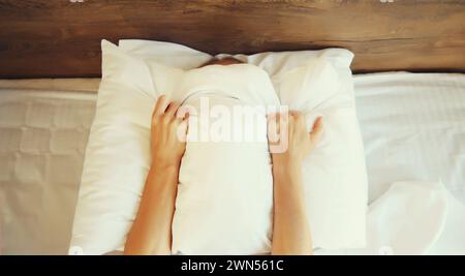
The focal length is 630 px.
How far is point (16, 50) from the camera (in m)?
1.72
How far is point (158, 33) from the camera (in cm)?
166.6
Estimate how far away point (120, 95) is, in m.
1.52
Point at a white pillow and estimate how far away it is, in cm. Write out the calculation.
Position in the image: (132, 151)
Endpoints: (89, 145), (362, 161)
Size in the image = √((362 - 89)² + (161 - 145)²) = 273 px
Physical size ≈ 64.0 cm
Distance = focal length × physical size / size in the image = 630 × 64.0 / 273 = 147.7 cm
